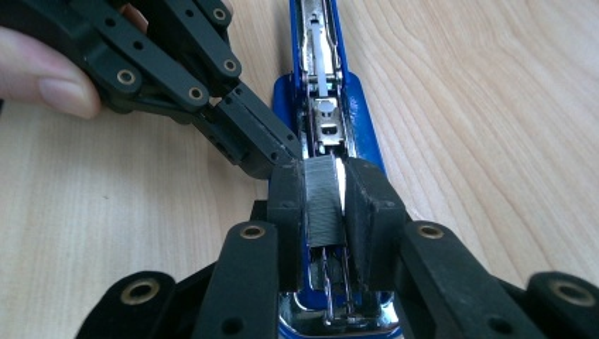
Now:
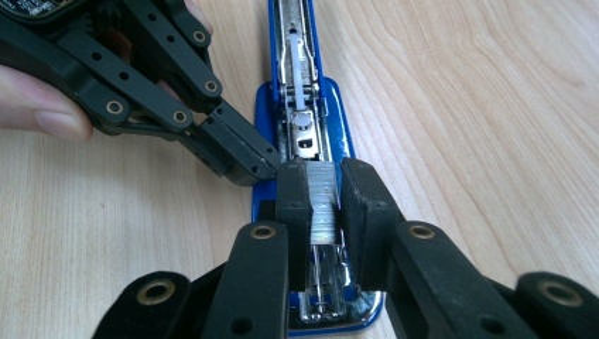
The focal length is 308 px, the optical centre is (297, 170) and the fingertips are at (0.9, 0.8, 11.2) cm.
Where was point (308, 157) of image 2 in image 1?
[332, 144]
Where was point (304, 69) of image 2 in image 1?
[327, 58]
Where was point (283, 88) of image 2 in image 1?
[305, 75]
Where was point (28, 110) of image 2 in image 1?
[32, 77]
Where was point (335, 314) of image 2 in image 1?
[357, 319]
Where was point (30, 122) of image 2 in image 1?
[32, 91]
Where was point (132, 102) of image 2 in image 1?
[145, 74]
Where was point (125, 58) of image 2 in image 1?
[141, 29]
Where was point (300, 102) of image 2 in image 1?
[322, 89]
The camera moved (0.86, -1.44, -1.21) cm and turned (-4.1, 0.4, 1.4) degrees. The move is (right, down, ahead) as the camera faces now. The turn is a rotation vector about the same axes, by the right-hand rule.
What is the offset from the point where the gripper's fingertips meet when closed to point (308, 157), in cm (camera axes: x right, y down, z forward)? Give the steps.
In image 1: (332, 144)
Lens distortion: small
With the camera's turn undone = (332, 144) rotated by (4.1, -0.4, -1.4) degrees = (329, 121)
Disparity in y = 121 − 157 = -36 px
Pixels from centre = 121 − 170 = -49 px
Depth = (focal length × move down − pixels from centre × move ahead) / disparity = (308 × (-1.44) − (-49) × (-1.21)) / (-36) = (-443.52 − 59.29) / (-36) = -502.81 / (-36) = 14.0 cm
Right of the camera = (x − centre x) × depth / focal length = (308 − 297) × 14.0 / 308 = 0.5 cm
Down from the camera = (y − centre y) × depth / focal length = (157 − 170) × 14.0 / 308 = -0.6 cm
Offset = (right, down, depth) − fingertips = (0.5, -0.6, 14.0) − (0.9, 0.8, 11.2) = (-0.4, -1.4, 2.8) cm
Between the fingers? no
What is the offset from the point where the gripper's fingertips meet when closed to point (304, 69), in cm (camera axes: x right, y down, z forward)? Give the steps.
In image 1: (327, 58)
Lens distortion: small
With the camera's turn undone = (327, 58) rotated by (4.1, -0.4, -1.4) degrees = (323, 32)
Disparity in y = 32 − 69 = -37 px
Pixels from centre = 32 − 170 = -138 px
Depth = (focal length × move down − pixels from centre × move ahead) / disparity = (308 × (-1.44) − (-138) × (-1.21)) / (-37) = (-443.52 − 166.98) / (-37) = -610.5 / (-37) = 16.5 cm
Right of the camera = (x − centre x) × depth / focal length = (304 − 297) × 16.5 / 308 = 0.4 cm
Down from the camera = (y − centre y) × depth / focal length = (69 − 170) × 16.5 / 308 = -5.4 cm
Offset = (right, down, depth) − fingertips = (0.4, -5.4, 16.5) − (0.9, 0.8, 11.2) = (-0.5, -6.2, 5.3) cm
Between the fingers? no
